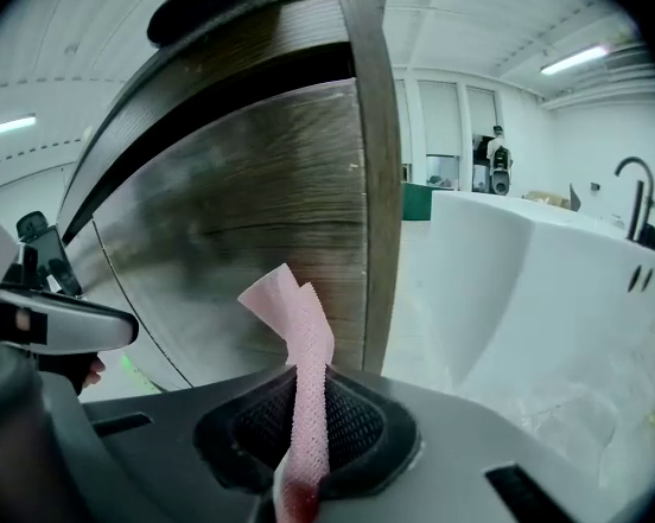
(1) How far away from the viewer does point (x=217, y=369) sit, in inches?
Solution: approximately 8.4 inches
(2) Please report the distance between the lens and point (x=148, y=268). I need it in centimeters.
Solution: approximately 15.1 centimeters
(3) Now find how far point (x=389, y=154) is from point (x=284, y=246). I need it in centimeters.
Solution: approximately 8.2 centimeters
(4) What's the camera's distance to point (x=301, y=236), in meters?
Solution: approximately 0.112 meters
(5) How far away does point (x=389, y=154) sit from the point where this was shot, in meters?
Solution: approximately 0.086 meters
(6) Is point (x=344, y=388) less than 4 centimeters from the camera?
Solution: nope
